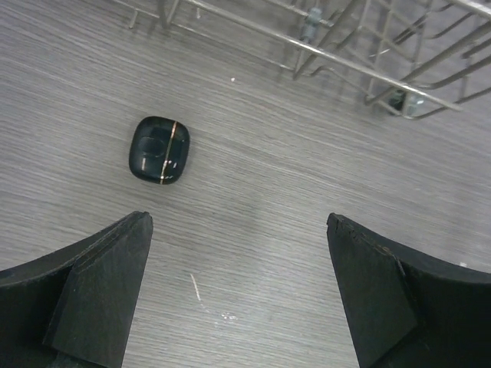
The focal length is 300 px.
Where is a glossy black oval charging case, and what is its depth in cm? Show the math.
Location: (159, 149)
Edge pixels: (151, 181), (167, 119)
Span in the image = √((167 - 151)² + (181 - 119)²) = 64 px
True span ≈ 5.0 cm
Depth = focal length × true span / span in the image = 300 × 5.0 / 64 = 23.4 cm
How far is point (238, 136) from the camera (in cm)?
27.0
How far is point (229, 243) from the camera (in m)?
0.263
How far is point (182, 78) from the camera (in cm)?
26.2
